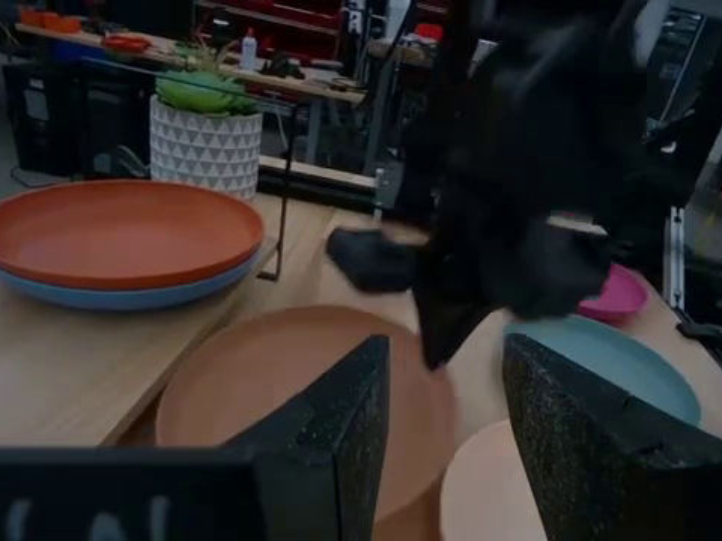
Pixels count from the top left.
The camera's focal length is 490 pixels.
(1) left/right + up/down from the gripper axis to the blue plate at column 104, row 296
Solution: left by 9 in and down by 3 in
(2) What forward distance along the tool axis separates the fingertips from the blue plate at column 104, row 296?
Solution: roughly 8 in
